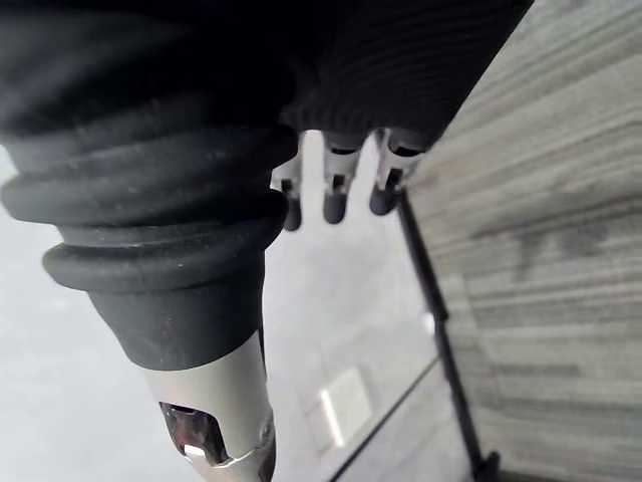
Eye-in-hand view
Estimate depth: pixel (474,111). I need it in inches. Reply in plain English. Pixel (474,111) sits 23.0 in from the camera.
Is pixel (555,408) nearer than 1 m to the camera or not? Yes
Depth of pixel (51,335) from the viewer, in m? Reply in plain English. In this image, the depth of pixel (51,335) is roughly 0.255 m.
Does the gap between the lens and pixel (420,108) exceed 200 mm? No
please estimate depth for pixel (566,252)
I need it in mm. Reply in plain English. Pixel (566,252) sits 546 mm from the camera.
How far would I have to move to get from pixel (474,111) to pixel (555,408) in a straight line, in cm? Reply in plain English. The real-world distance between pixel (474,111) and pixel (555,408) is approximately 61.8 cm.
